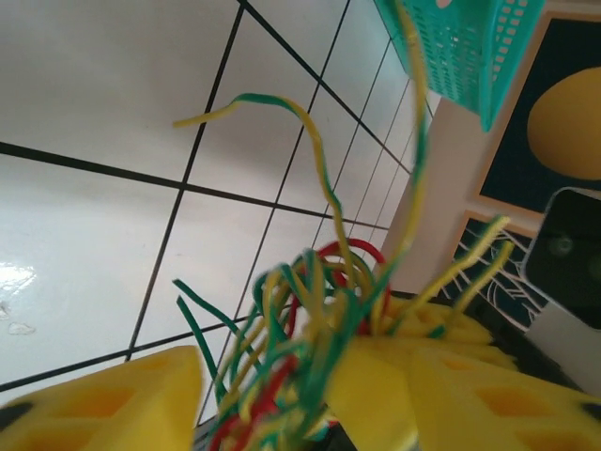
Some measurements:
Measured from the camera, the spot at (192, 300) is 24.1 centimeters away.
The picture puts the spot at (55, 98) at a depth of 13.3 centimeters.
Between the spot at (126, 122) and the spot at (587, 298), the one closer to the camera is the spot at (587, 298).
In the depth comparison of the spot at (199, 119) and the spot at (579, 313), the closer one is the spot at (579, 313).
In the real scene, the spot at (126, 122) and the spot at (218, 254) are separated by 11.3 centimeters, point to point.
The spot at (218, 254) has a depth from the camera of 25.1 centimeters.
